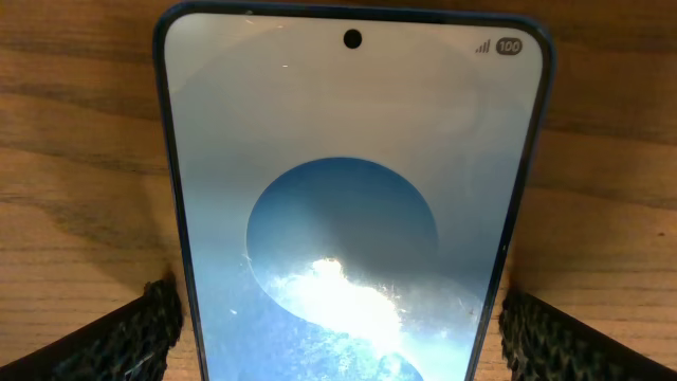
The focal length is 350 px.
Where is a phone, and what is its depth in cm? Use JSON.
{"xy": [351, 114], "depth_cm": 7.0}
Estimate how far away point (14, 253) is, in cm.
8.9
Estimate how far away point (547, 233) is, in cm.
8.5
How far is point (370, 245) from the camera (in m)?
0.080
